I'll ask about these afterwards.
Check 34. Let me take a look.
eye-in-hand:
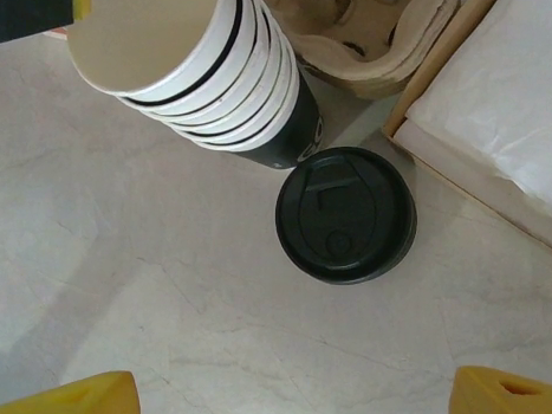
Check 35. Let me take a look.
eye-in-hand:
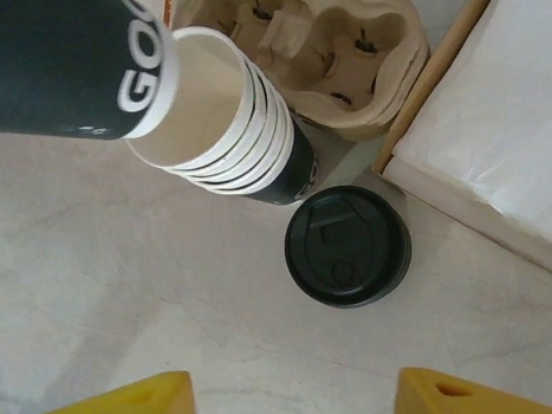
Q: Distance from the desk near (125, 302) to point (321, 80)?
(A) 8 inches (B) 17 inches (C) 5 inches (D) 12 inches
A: D
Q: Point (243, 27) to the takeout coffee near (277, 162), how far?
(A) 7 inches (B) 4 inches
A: A
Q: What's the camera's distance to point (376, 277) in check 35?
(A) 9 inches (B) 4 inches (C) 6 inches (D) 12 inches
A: D
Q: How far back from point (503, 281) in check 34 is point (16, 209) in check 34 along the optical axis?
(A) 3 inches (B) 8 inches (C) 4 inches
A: B
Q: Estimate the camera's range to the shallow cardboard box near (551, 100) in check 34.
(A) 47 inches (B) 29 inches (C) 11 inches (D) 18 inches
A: C
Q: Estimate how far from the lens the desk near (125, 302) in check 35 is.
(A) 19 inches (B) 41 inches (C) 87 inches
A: A
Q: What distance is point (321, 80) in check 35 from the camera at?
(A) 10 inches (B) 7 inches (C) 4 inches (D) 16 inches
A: D
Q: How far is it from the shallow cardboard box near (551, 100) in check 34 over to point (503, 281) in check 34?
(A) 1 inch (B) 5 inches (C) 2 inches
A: B
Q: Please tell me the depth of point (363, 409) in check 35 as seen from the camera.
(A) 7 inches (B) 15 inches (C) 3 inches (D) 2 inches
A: B
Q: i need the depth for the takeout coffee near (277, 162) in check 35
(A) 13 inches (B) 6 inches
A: A
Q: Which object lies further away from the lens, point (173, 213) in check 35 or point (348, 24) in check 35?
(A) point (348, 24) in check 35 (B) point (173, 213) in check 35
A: B
